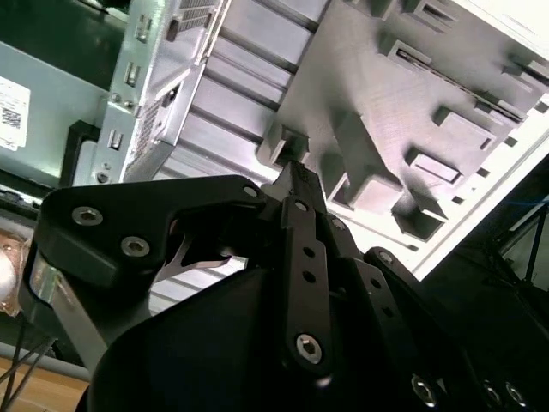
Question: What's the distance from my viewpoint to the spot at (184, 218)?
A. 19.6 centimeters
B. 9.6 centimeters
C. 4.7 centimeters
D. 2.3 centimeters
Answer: B

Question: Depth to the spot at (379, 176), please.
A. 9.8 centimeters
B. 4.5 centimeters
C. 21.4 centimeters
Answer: C

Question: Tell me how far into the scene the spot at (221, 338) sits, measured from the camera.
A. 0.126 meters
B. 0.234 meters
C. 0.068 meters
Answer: C

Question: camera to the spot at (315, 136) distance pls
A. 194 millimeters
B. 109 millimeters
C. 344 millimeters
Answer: C

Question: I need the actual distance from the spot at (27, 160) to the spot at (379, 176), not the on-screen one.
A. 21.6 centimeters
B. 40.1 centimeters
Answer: A

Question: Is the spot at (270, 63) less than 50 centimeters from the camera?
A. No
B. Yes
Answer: B

